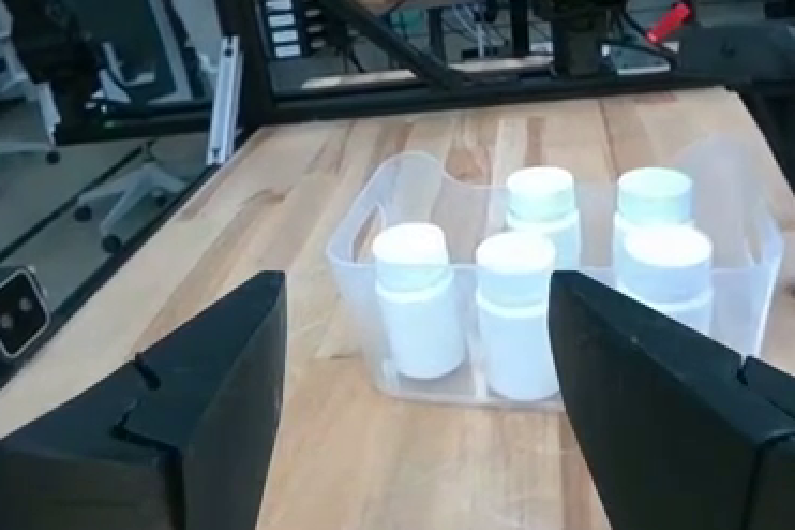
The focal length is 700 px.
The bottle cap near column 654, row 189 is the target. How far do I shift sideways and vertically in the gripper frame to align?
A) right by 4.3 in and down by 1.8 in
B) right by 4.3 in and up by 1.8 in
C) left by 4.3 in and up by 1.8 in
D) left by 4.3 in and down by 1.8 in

A

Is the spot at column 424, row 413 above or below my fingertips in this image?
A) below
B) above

A

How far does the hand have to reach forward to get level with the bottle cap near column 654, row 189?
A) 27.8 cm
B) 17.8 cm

B

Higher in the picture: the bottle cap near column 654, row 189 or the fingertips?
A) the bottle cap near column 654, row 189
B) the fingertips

A

